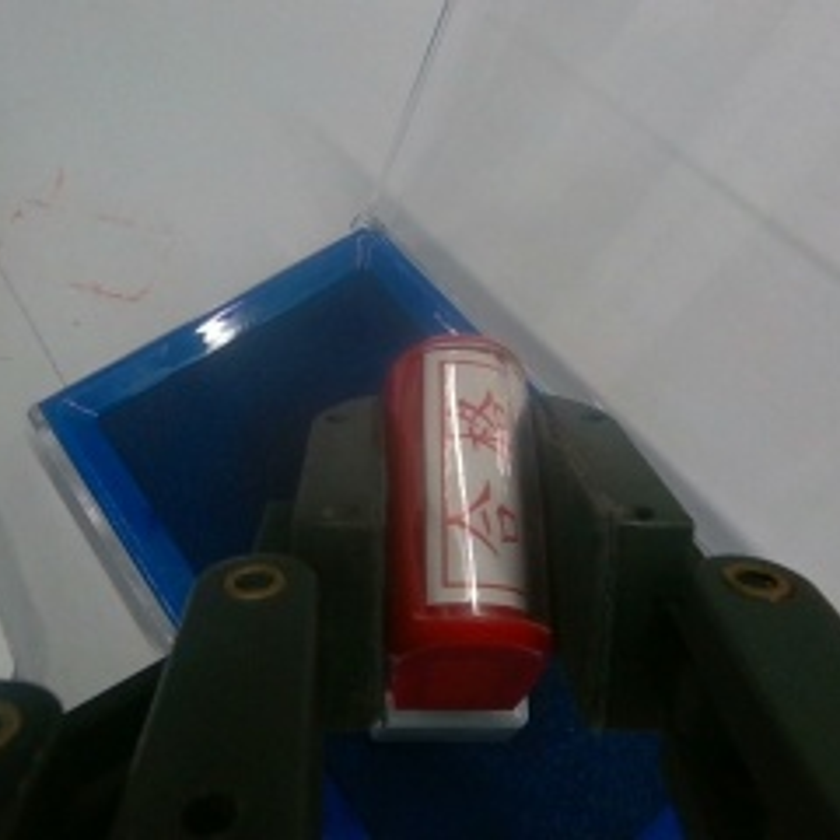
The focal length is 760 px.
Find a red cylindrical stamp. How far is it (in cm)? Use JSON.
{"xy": [467, 638], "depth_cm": 8.2}
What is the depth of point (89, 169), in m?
0.203
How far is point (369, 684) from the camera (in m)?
0.078
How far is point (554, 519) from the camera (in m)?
0.087
